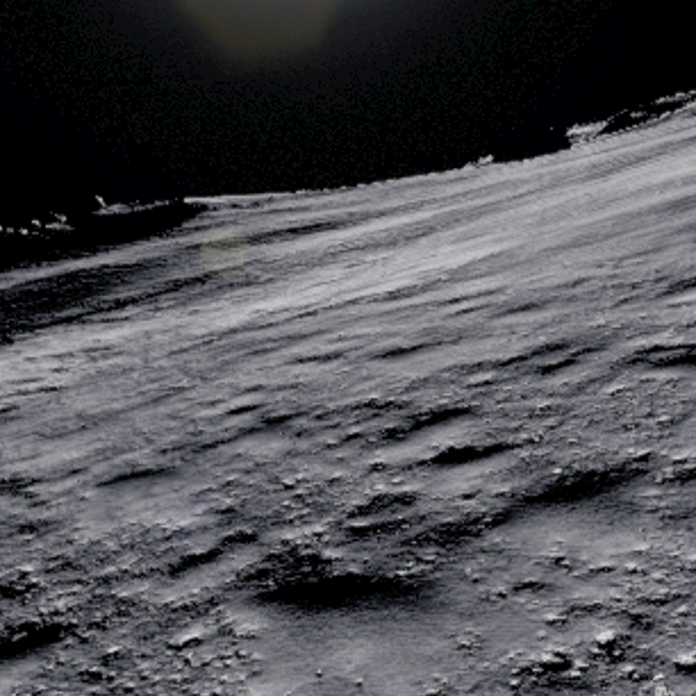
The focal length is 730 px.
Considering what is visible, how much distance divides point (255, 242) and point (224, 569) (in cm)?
4476

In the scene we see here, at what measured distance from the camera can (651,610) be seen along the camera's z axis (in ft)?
12.4

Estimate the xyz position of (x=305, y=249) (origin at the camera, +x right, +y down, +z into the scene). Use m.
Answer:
(-2.42, -5.03, 37.82)

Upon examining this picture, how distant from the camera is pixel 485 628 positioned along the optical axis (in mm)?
3917

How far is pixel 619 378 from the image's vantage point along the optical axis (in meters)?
6.87

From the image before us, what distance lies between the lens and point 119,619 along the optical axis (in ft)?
16.2

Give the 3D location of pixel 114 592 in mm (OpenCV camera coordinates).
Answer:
(-1812, 1901, 5345)

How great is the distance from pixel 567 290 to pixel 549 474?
20.1 feet

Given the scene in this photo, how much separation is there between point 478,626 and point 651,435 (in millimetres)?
2326

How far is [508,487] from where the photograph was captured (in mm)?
5373

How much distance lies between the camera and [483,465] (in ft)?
19.2

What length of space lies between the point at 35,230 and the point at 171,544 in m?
77.3

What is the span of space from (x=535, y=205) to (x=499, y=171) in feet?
182

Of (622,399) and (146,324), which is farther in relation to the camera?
(146,324)

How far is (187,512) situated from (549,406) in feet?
10.9

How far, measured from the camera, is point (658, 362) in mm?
7009

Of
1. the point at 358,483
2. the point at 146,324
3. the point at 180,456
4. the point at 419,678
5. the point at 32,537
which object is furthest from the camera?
the point at 146,324

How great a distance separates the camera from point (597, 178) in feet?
111

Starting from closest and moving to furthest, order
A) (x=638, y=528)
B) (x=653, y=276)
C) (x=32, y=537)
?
(x=638, y=528) < (x=32, y=537) < (x=653, y=276)

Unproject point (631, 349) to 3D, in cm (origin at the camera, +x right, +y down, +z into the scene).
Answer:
(259, 3, 758)

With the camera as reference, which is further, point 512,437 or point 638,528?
point 512,437

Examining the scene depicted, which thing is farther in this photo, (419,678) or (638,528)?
(638,528)

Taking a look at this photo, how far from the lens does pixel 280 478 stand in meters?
6.70
